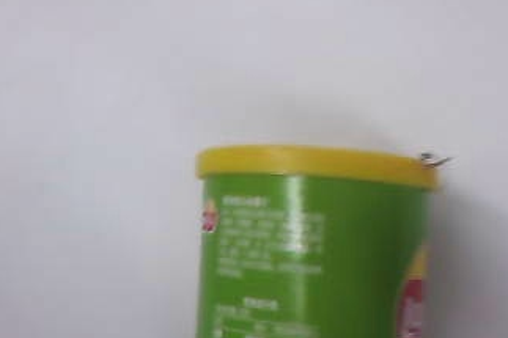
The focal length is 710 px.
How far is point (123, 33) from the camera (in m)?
0.273
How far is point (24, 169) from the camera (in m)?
0.274
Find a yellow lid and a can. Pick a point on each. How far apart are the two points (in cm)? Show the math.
Yellow lid: at (241, 159), depth ≈ 19.2 cm
Can: at (313, 233), depth ≈ 18.2 cm
Gap in the image plane ≈ 2.7 cm
Depth gap = 19.2 − 18.2 = 1.0 cm
Total distance = √(gap in the image plane² + depth gap²) = √(2.7² + 1.0²) = 2.9 cm
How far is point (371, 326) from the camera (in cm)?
18.1
